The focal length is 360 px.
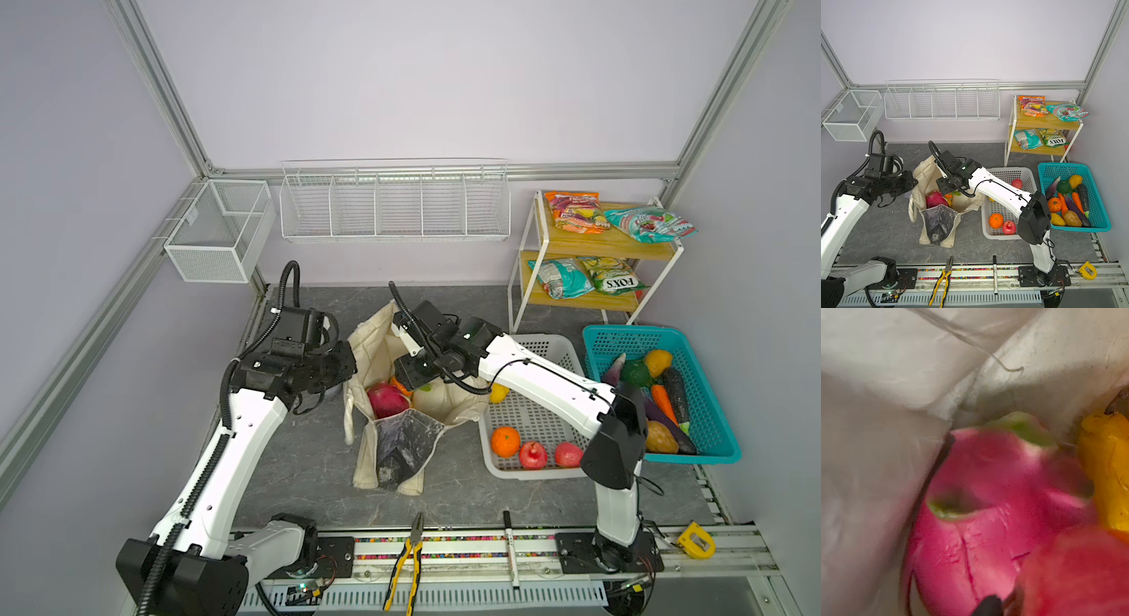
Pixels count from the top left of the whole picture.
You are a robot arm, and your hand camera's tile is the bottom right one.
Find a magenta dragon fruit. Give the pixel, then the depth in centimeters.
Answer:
[990,513], 15.4 centimeters

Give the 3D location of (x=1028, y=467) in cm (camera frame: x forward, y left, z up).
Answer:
(15.7, -2.3, -0.2)

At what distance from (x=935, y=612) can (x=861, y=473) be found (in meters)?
0.07

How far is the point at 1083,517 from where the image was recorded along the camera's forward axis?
15.7cm

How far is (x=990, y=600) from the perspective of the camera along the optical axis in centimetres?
8.7

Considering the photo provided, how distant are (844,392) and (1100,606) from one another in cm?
11.6

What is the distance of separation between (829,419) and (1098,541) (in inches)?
4.04

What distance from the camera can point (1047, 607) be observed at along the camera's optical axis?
0.253ft

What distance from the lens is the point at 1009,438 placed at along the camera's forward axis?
165 millimetres

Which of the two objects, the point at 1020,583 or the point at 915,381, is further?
the point at 915,381

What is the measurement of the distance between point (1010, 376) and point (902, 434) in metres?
0.06

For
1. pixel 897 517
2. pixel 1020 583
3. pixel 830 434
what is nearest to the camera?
pixel 1020 583

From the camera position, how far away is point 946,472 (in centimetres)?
17.1

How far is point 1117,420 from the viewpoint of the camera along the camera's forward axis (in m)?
0.21

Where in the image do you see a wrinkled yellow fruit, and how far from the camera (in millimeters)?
(1115, 480), 197 millimeters

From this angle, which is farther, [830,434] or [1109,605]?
[830,434]

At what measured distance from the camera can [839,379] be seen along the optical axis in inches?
5.75

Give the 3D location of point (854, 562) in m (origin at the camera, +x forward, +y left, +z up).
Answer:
(0.164, 0.041, -0.034)

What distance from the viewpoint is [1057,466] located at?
0.519ft
